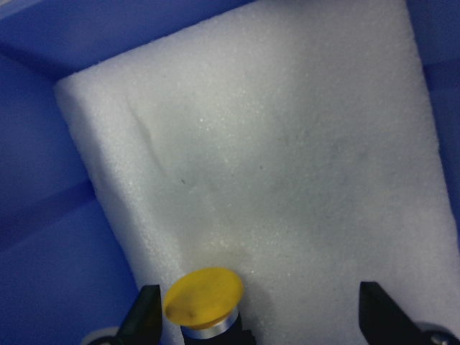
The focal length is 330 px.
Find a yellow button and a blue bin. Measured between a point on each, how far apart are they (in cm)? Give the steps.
Yellow button: at (202, 298), depth ≈ 15.9 cm
Blue bin: at (67, 287), depth ≈ 14.5 cm
Difference in the image plane ≈ 5.8 cm
Depth difference = 15.9 − 14.5 = 1.4 cm
Straight-line distance = √(difference in the image plane² + depth difference²) = √(5.8² + 1.4²) = 6.0 cm
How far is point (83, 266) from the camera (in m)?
0.156
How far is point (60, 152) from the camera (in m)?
0.164
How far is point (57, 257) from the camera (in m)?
0.144
